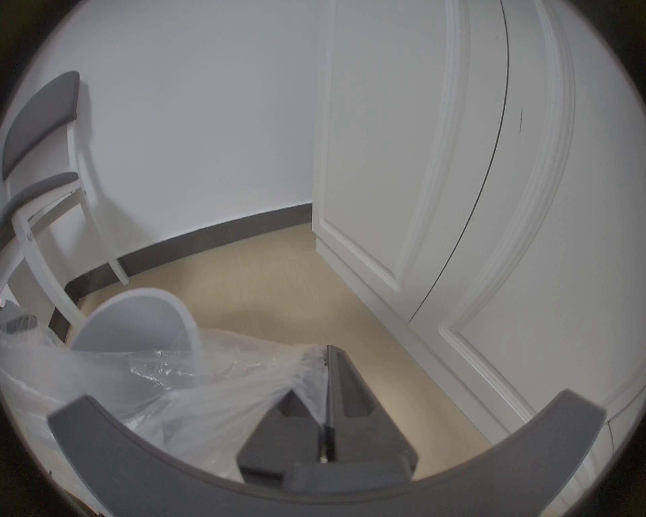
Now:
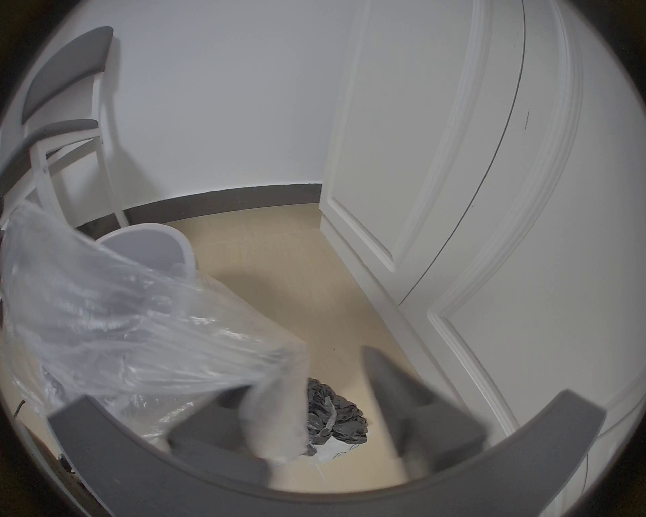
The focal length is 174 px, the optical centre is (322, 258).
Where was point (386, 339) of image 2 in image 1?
[401, 355]
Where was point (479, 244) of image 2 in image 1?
[484, 258]
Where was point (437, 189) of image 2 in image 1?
[433, 205]
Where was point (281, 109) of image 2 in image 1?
[259, 136]
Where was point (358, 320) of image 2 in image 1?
[369, 341]
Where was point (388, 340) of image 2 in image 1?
[402, 356]
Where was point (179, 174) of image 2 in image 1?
[167, 216]
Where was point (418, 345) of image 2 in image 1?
[434, 358]
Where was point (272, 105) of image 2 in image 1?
[249, 133]
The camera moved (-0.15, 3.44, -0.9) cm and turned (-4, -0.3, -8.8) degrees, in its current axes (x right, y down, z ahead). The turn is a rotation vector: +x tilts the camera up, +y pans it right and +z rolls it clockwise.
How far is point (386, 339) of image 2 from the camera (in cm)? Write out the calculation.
Same point in image 1: (401, 355)
Lens distortion: too large to triangulate
Estimated depth ≈ 36.4 cm
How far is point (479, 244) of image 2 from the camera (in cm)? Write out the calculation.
Same point in image 1: (484, 258)
Lens distortion: too large to triangulate
Estimated depth ≈ 16.4 cm
